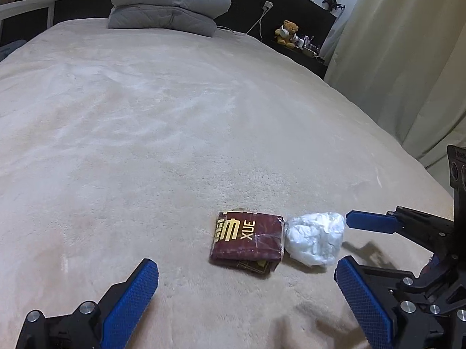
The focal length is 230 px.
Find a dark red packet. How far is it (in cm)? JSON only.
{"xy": [246, 242], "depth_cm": 16.9}
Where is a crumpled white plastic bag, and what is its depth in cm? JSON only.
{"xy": [314, 238], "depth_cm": 18.3}
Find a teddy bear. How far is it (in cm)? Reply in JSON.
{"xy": [287, 33], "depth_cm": 152.9}
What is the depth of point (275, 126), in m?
0.363
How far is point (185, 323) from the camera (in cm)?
12.7
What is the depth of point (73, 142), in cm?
18.8
